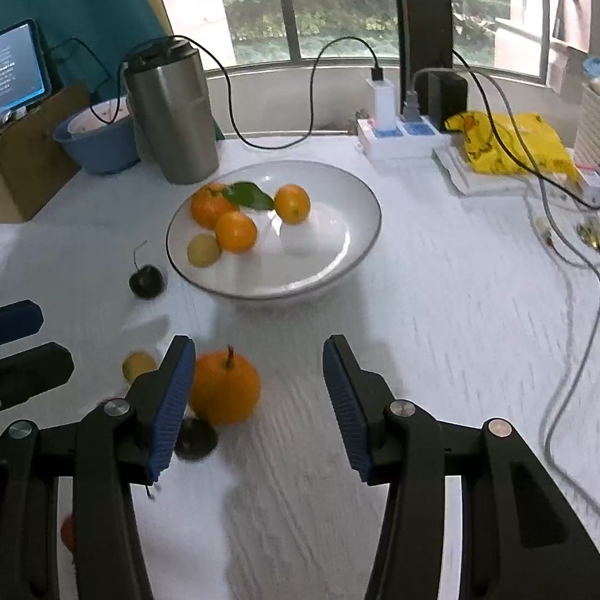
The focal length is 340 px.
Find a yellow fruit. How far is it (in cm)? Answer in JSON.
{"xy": [292, 200], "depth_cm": 27.9}
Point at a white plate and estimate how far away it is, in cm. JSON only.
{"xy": [289, 260], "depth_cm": 26.8}
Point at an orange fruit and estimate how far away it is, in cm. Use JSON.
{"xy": [224, 394], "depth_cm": 16.4}
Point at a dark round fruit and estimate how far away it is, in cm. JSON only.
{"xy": [148, 282], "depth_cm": 25.9}
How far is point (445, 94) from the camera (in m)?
0.311
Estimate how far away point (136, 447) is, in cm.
6.8
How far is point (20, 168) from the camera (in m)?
0.378
